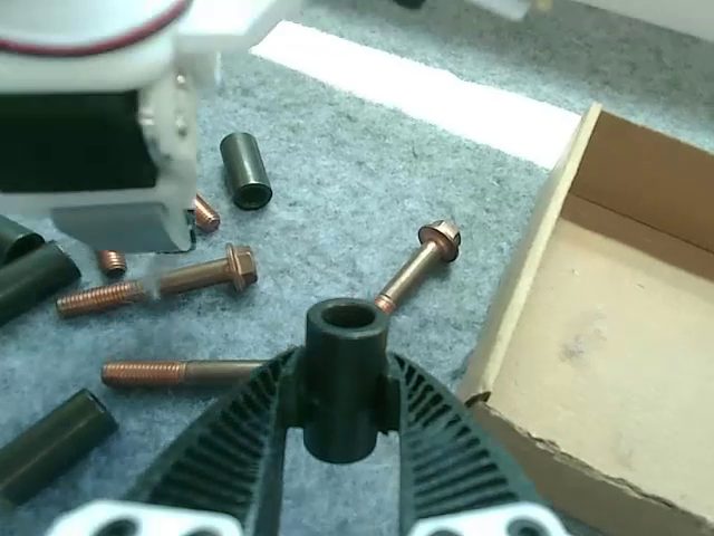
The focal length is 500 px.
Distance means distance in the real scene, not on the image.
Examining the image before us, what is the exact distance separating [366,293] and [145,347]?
8.8 centimetres

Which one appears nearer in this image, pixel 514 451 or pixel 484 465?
pixel 484 465

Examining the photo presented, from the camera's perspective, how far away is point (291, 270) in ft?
0.71

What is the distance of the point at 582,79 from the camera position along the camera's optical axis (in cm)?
32.1

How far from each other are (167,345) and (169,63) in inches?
5.02

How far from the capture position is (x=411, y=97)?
292mm

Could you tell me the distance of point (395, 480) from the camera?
0.17 meters

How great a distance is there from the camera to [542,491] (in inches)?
6.49

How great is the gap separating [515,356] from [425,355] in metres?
0.04

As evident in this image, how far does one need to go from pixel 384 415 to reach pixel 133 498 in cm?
5.4

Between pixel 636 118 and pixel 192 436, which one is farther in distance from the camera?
pixel 636 118

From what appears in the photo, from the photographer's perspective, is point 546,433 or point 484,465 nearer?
point 484,465

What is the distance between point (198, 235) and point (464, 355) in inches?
4.93

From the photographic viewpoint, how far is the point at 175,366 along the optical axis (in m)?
0.18

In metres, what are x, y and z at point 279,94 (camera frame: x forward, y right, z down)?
(0.281, -0.050, -0.097)

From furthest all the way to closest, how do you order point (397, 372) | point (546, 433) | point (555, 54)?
point (555, 54) > point (546, 433) > point (397, 372)

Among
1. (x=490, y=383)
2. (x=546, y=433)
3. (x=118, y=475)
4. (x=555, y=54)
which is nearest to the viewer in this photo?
(x=490, y=383)

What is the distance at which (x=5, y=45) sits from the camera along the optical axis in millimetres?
78

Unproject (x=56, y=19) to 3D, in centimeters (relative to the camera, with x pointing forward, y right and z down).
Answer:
(7.9, -4.9, -3.9)

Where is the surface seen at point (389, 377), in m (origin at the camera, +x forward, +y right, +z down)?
(0.112, 0.004, 0.024)

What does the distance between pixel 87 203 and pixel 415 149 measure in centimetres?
18.9

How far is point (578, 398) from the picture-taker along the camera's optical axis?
0.643ft

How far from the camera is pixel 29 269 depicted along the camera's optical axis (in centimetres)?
18.7
